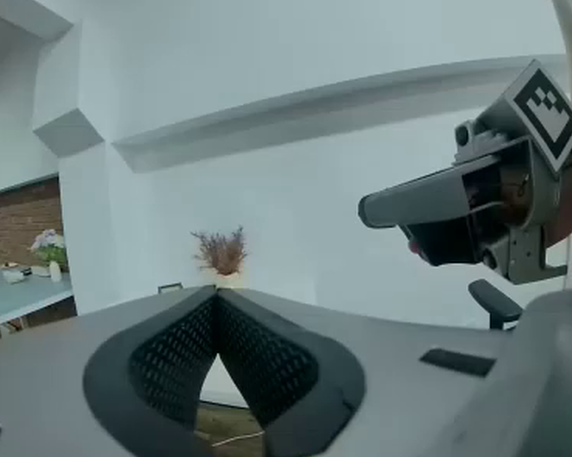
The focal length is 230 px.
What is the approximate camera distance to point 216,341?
0.366ft

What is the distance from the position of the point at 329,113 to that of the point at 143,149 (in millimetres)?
899

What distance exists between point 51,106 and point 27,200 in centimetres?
109.5

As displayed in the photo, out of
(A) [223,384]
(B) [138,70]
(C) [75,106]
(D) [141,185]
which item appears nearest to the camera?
(A) [223,384]

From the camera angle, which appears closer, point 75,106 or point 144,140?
point 75,106

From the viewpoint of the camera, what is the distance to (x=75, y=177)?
2.702 ft

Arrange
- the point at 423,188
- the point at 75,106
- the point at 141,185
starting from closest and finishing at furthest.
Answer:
the point at 423,188, the point at 75,106, the point at 141,185

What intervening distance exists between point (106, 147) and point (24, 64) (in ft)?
4.745

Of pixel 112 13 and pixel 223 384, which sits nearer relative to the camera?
pixel 223 384

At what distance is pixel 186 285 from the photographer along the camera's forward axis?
3.505 ft

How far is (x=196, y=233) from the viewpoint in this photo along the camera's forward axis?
101.8 centimetres

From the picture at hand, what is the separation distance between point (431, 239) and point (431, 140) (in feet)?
3.028

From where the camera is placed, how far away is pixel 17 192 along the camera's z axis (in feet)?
3.571

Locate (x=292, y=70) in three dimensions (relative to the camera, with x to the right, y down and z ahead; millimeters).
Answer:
(50, -554, 722)

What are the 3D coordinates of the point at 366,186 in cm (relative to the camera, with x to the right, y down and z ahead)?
(32.4, -15.6, 94.2)

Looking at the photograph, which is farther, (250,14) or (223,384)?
(250,14)

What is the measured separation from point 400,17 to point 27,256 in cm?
278.3

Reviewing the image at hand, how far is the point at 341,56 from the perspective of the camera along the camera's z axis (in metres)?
0.706

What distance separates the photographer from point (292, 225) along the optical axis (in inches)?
38.74

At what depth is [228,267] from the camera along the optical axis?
3.038 feet

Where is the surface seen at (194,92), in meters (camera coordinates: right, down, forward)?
(-0.338, -0.524, 0.747)

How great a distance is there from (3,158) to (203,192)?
1774mm

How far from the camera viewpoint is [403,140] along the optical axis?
902mm
